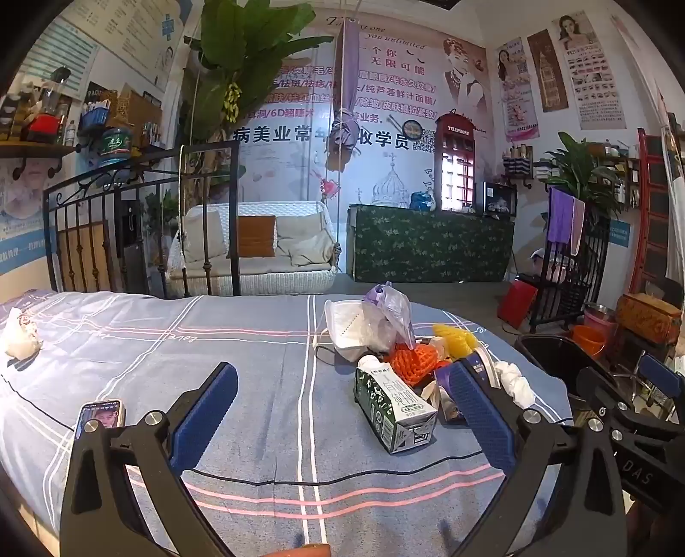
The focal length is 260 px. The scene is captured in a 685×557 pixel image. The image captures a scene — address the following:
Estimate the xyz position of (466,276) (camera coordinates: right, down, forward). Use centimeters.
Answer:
(126.8, -11.9, 252.2)

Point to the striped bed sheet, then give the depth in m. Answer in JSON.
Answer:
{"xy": [240, 343], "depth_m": 0.400}

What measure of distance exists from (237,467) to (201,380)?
0.154 m

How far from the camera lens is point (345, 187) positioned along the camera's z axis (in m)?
2.545

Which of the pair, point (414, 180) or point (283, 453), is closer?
point (283, 453)

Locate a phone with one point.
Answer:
(101, 417)

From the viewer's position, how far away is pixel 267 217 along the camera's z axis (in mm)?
1838

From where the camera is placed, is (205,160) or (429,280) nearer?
(205,160)

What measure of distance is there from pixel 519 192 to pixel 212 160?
3.153m

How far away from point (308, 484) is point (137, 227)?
191.1cm

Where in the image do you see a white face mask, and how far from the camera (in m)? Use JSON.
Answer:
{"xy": [343, 328], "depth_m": 0.347}

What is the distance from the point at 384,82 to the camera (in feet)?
7.273

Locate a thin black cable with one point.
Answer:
(286, 483)

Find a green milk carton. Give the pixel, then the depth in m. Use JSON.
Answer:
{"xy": [396, 409], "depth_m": 0.207}

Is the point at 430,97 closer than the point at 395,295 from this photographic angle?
No

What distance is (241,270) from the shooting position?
58.07 inches

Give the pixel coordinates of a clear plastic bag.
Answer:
(392,309)

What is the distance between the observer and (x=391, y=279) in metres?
2.430

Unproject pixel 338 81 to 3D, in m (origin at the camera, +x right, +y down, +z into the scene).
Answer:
(-0.049, -2.111, 2.085)

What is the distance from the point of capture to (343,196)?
257.1 centimetres

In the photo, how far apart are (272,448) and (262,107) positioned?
2.908m

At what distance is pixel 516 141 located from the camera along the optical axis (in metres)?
2.176

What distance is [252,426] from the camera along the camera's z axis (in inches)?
9.17
